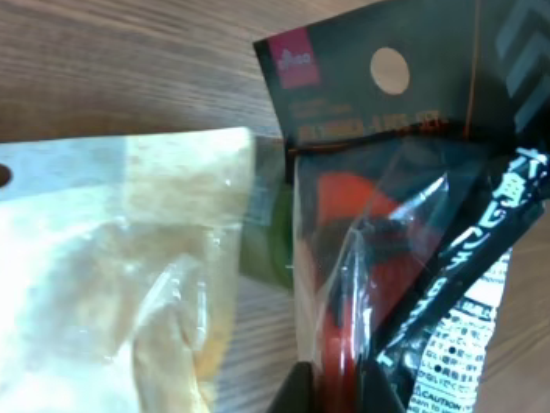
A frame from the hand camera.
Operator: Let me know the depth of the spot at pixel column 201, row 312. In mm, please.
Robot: 232 mm
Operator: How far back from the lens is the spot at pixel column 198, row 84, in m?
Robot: 0.224 m
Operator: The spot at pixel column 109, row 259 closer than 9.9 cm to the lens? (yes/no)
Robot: no
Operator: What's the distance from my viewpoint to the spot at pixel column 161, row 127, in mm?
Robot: 214 mm
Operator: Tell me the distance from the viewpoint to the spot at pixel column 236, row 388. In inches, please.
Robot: 10.4 in
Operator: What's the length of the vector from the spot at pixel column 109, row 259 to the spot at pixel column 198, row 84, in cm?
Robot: 8.2 cm
